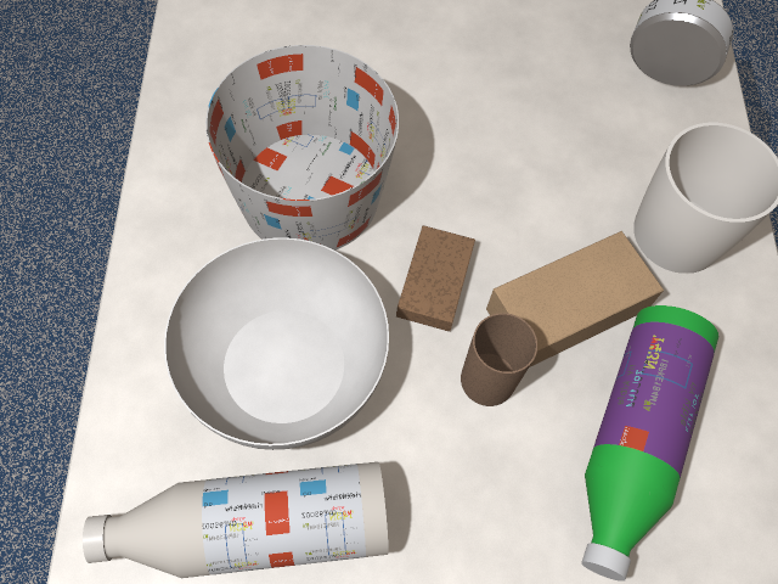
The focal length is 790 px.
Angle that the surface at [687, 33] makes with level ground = 90 degrees
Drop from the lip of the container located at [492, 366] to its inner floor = 0.075 meters
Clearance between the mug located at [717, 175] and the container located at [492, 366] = 0.152 meters
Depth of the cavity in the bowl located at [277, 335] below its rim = 0.061 meters
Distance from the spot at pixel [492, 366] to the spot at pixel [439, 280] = 0.081 meters
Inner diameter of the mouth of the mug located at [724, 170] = 0.084 meters
